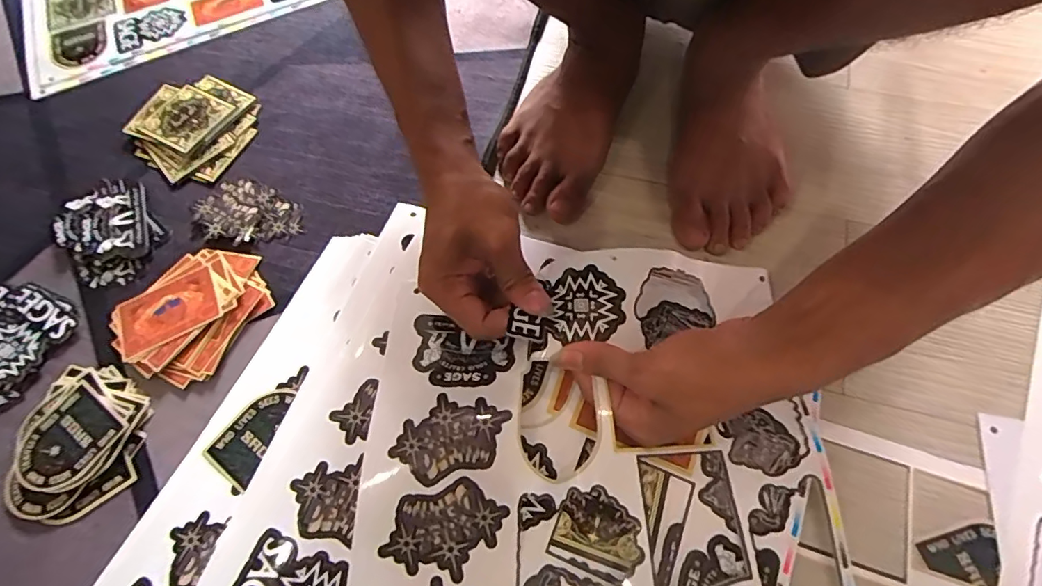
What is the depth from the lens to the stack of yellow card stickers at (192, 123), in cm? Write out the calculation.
Opposite edges: (252, 94), (170, 184)
Actual size parallel to the image plane ≈ 11.8 cm
Size in the image = √((252 - 170)² + (184 - 94)²) = 122 px
Focal length ≈ 510 px
Depth = focal length · actual size / size in the image = 510 · 11.8 / 122 = 49.3 cm
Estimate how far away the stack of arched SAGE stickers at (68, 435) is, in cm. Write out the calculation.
Opposite edges: (70, 364), (70, 523)
Actual size parallel to the image plane ≈ 11.5 cm
Size in the image = 523 - 364 = 159 px
Depth = focal length · actual size / size in the image = 510 · 11.5 / 159 = 36.9 cm
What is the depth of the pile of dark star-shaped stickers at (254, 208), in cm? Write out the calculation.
Opposite edges: (192, 221), (302, 208)
Actual size parallel to the image plane ≈ 9.8 cm
Size in the image = √((302 - 192)² + (221 - 208)²) = 111 px
Depth = focal length · actual size / size in the image = 510 · 9.8 / 111 = 45.0 cm
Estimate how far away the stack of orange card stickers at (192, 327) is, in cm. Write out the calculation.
Opposite edges: (121, 360), (261, 257)
Actual size parallel to the image plane ≈ 13.9 cm
Size in the image = √((261 - 121)² + (360 - 257)²) = 174 px
Depth = focal length · actual size / size in the image = 510 · 13.9 / 174 = 40.7 cm
